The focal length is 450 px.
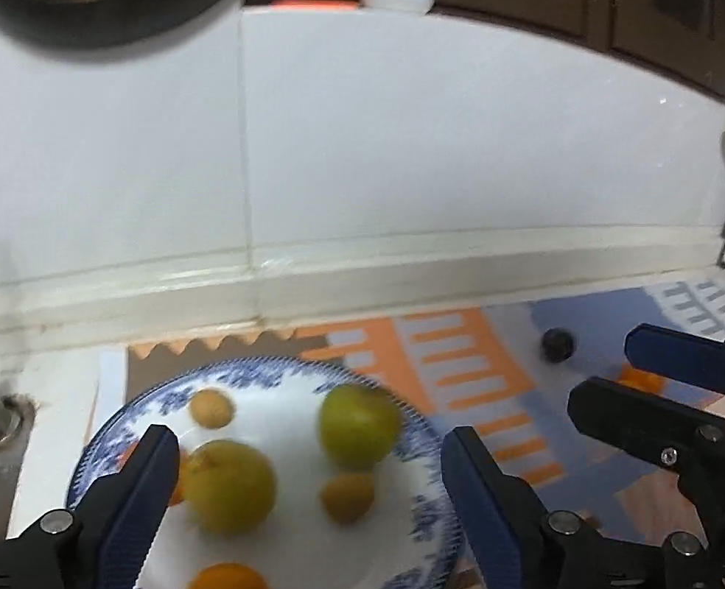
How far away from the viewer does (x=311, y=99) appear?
0.302 meters

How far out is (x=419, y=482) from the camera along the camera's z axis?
23.7cm

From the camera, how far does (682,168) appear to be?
461mm

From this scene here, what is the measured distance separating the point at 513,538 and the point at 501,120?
35.6 cm

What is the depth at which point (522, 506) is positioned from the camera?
0.265 feet

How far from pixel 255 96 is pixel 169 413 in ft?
0.727

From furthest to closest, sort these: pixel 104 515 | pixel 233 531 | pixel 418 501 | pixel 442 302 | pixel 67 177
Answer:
pixel 442 302
pixel 67 177
pixel 418 501
pixel 233 531
pixel 104 515

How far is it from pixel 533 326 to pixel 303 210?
222mm

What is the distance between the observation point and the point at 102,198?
0.287 m

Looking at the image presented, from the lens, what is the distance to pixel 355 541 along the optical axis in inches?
8.19

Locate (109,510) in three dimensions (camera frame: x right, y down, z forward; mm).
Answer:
(-44, 39, 65)

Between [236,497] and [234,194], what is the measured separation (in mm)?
219

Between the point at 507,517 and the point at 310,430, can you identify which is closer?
the point at 507,517

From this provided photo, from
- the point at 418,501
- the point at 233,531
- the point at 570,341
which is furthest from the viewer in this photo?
the point at 570,341

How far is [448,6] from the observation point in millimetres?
353

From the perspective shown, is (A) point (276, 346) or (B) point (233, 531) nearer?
(B) point (233, 531)

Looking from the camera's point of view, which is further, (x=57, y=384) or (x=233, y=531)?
(x=57, y=384)

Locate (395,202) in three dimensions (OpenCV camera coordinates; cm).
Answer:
(2.8, -7.6, 36.9)

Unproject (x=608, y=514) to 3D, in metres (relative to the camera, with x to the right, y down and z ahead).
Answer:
(0.157, 0.131, 0.227)

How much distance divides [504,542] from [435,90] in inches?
12.85

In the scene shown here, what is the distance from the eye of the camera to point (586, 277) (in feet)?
1.545

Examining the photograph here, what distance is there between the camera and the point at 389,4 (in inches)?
11.55

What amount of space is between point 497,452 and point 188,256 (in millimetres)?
267
